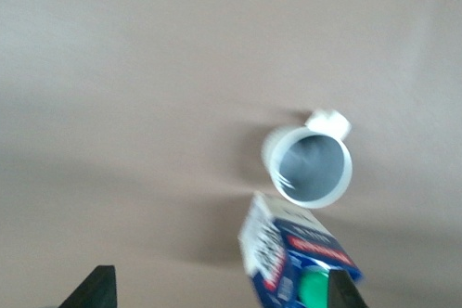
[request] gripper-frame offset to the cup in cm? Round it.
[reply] 9 cm right, then 3 cm up, then 31 cm forward
